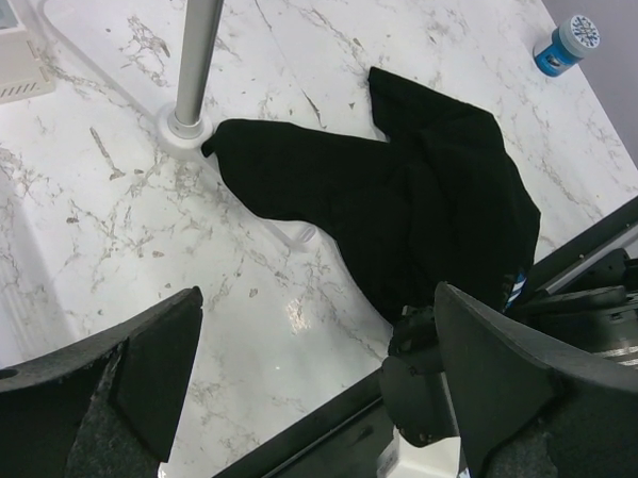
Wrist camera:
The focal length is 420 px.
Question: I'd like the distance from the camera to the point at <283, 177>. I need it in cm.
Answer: 47.3 cm

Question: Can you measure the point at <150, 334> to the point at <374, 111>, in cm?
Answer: 49.6 cm

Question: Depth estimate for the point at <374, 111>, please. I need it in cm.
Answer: 54.7 cm

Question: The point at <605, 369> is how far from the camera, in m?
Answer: 0.075 m

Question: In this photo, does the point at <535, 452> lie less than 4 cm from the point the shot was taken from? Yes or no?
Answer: No

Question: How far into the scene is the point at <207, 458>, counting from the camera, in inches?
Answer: 15.5 in

